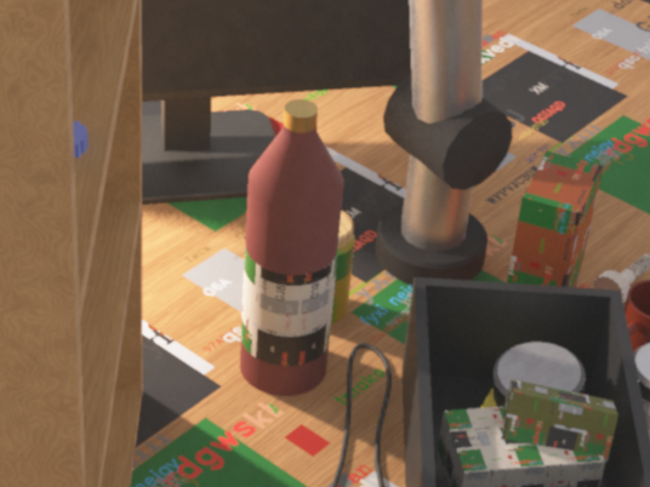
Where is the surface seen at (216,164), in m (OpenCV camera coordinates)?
(-0.127, -0.093, 1.878)

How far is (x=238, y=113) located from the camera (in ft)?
6.448

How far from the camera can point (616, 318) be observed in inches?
60.37

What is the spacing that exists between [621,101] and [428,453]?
82.9 centimetres

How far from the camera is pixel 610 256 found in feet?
5.925

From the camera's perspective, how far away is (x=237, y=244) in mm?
1777

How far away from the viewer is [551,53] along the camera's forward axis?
2144mm

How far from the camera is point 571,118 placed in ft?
6.640

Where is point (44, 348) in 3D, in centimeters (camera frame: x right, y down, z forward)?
(-16.8, 6.3, 95.5)

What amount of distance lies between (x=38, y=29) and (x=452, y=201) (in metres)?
0.922

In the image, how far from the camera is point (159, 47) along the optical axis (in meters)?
1.791

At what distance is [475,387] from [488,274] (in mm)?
187

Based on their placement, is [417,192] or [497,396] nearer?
[497,396]

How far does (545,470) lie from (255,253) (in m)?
0.332

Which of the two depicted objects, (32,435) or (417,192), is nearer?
(32,435)

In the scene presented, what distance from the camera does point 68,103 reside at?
2.795 ft
